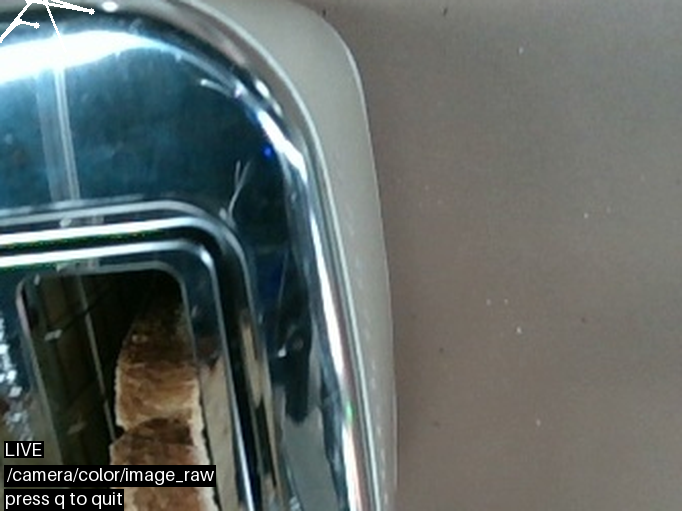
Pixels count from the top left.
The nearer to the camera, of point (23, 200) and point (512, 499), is point (23, 200).
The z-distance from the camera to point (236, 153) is fifteen centimetres.
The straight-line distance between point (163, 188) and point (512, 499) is twenty-eight centimetres.
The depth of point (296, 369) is sixteen centimetres.
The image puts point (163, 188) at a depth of fifteen centimetres.
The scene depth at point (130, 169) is fifteen centimetres.
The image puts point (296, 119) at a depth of fifteen centimetres.
